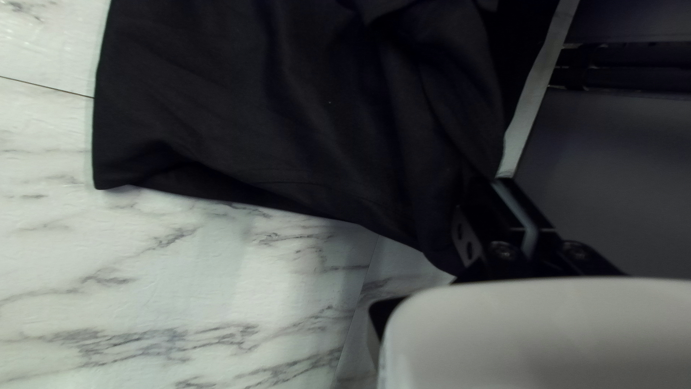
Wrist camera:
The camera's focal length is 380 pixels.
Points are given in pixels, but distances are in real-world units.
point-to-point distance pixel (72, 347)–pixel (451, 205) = 29.8 cm.
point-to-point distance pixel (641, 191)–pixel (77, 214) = 47.4 cm.
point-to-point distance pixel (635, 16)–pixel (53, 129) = 52.1 cm.
